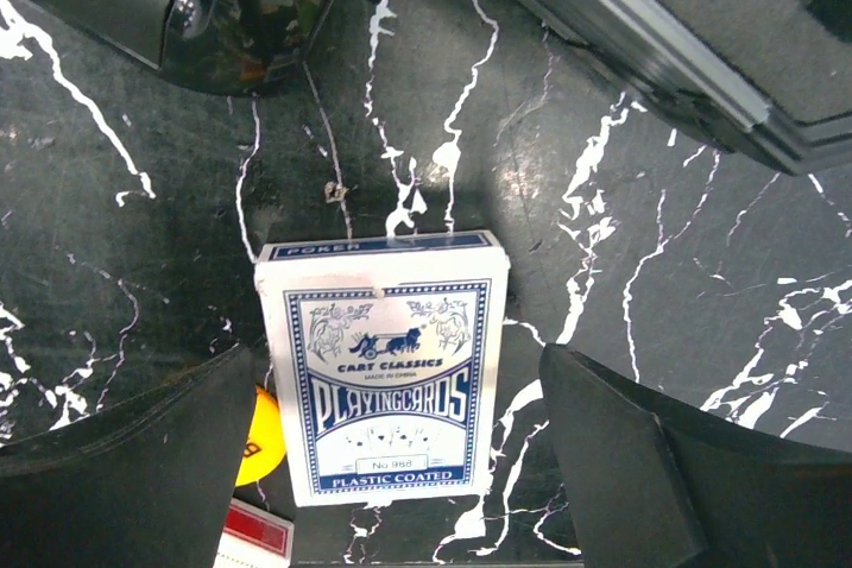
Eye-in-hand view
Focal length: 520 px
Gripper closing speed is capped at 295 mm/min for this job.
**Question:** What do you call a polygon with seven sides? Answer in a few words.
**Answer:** A heptagon

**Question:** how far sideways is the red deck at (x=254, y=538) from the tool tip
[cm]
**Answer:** left by 5.3 centimeters

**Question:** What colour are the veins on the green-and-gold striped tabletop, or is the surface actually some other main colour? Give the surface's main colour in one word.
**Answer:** Black

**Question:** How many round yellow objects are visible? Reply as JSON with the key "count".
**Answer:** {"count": 1}

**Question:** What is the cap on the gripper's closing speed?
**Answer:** The gripper's closing speed is capped at 295 mm/min.

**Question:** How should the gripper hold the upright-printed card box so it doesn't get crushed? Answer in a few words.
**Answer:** Gently, by its two sides

